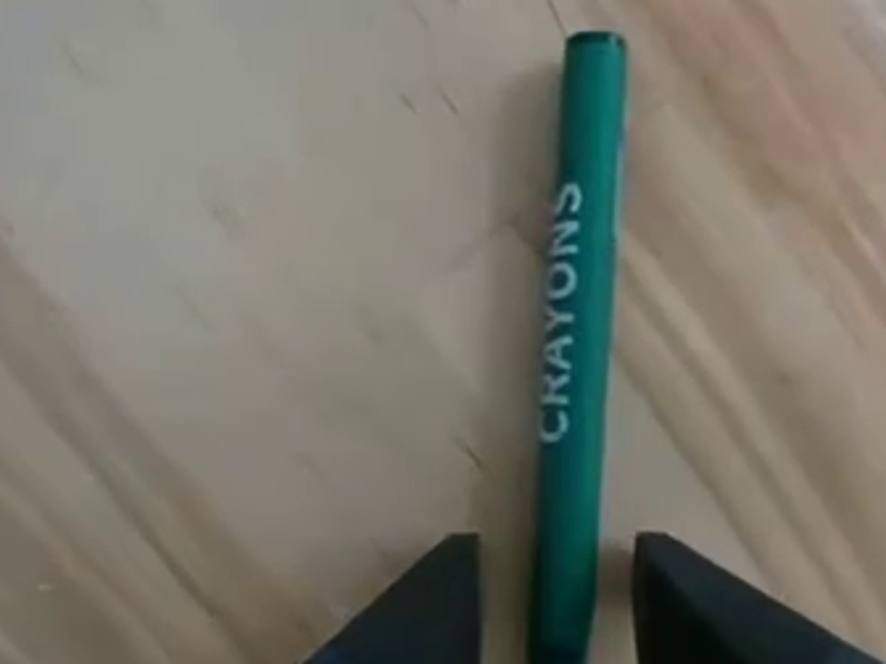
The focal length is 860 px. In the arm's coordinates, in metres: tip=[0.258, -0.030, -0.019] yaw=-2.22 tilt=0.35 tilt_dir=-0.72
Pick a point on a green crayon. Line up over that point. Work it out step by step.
Green crayon: pixel (568, 264)
Going straight down, the gripper lands at: (563, 567)
Error right in the picture ≈ -0.001 m
Error up in the picture ≈ 0.037 m
Picture right, in the arm's axes = (cos(yaw), sin(yaw)) = (cos(-2.22), sin(-2.22)) = (-0.605, -0.797)
Picture up, in the arm's axes = (-sin(yaw), cos(yaw)) = (0.797, -0.605)
Move = error right * picture right + error up * picture up = -0.001 * (-0.605, -0.797) + 0.037 * (0.797, -0.605) = (0.030, -0.022) m
New position = tip + move = (0.258, -0.030) + (0.030, -0.022) = (0.288, -0.052) m
Distance to move = sqrt(0.030^2 + (-0.022)^2) = 0.037 m
Lined up before the move (within 0.02 m)? 0.037 >= 0.02, so no
